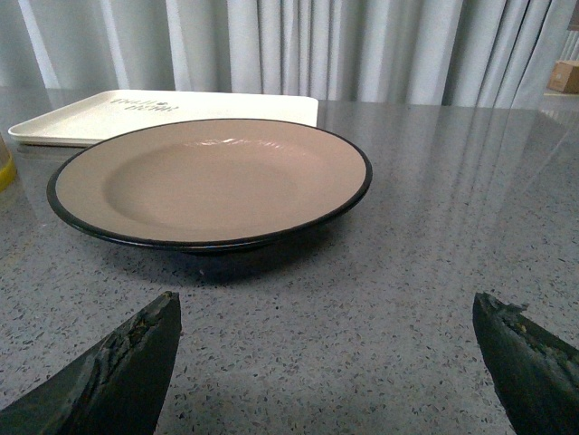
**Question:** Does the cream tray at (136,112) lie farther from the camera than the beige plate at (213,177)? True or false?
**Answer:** true

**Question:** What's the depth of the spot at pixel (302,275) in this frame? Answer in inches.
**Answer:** ~9.1 inches

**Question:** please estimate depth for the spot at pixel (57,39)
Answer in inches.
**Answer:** ~26.9 inches

